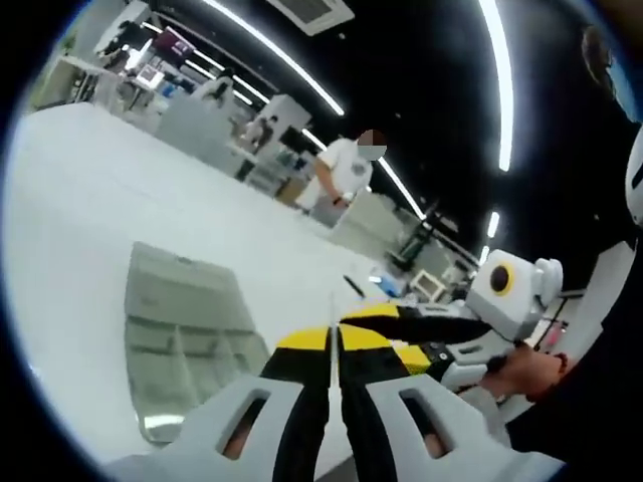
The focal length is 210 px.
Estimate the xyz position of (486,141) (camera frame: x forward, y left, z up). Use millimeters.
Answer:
(2195, -2194, 1305)

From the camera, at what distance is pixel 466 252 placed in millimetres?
4606

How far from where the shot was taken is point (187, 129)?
85.0cm

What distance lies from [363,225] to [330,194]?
343mm

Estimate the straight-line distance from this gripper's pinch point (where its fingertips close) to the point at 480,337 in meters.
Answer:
0.127

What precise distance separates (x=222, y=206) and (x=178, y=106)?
28.51 inches

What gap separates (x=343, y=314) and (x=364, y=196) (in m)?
0.816

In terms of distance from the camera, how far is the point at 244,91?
12.911ft

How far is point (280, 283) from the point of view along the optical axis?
46.9 cm

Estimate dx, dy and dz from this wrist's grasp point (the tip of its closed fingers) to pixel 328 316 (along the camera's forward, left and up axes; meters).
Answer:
(0.339, 0.004, -0.139)

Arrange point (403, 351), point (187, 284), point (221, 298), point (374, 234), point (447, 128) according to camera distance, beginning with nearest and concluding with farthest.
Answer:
point (403, 351)
point (187, 284)
point (221, 298)
point (374, 234)
point (447, 128)

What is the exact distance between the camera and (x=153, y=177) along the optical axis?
16.83 inches

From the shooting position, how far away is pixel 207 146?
1002mm

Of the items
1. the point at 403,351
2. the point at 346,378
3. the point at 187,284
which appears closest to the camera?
the point at 346,378

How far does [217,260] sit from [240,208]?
15.79 inches

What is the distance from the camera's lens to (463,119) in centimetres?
223.2

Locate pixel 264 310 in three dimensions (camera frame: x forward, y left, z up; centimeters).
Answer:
(34.6, 11.6, -13.5)

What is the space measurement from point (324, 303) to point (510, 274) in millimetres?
445

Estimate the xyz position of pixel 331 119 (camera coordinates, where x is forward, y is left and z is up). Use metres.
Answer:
(4.629, -0.008, 2.741)

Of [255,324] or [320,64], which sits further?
[320,64]

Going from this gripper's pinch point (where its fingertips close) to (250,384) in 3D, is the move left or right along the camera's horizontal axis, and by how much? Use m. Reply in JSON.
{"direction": "left", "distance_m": 0.024}

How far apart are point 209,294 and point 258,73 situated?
5300mm

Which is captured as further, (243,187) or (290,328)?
(243,187)

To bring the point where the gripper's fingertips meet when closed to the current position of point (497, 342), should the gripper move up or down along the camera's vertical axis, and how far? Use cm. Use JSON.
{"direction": "down", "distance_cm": 3.6}

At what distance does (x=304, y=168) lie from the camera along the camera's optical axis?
14.410ft

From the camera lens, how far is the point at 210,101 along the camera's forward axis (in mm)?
1791
